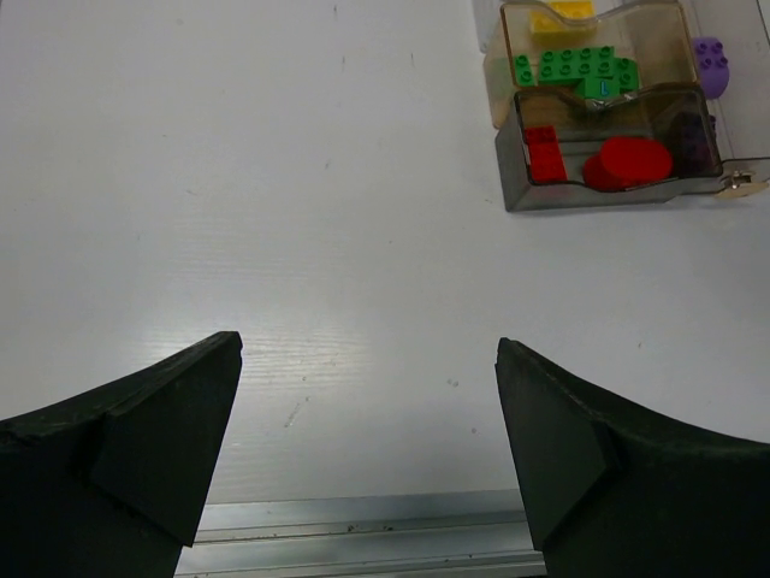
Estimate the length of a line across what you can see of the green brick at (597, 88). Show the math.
Physical size ≈ 3.6 cm
Edge pixels: (576, 88), (620, 88)
Size in pixels = 620 − 576 = 44 px
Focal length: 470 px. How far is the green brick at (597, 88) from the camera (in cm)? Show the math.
Distance = focal length × physical size / size in pixels = 470 × 3.6 / 44 = 38.5 cm
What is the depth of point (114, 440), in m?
0.082
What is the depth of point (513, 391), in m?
0.129
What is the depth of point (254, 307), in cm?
37.8
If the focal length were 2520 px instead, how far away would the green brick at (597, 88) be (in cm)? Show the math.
Distance = focal length × physical size / size in pixels = 2520 × 3.6 / 44 = 206.2 cm
